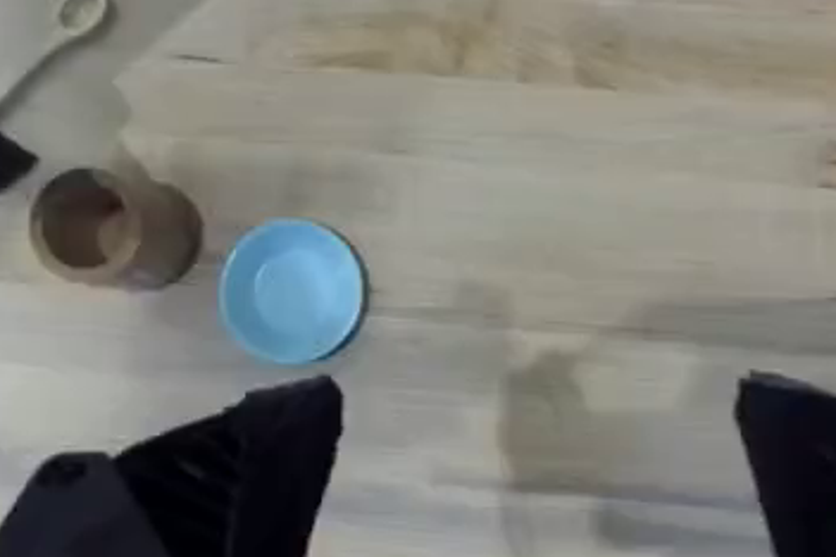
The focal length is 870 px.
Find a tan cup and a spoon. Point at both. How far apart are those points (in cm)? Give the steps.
Tan cup: at (117, 227), depth ≈ 47.1 cm
Spoon: at (84, 13), depth ≈ 49.3 cm
Offset in the image plane ≈ 12.8 cm
Depth offset = 49.3 - 47.1 = 2.2 cm
Straight-line distance = √(offset in the image plane² + depth offset²) = √(12.8² + 2.2²) = 13.0 cm
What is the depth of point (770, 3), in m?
0.481
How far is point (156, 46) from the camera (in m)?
0.492
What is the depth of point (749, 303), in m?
0.477
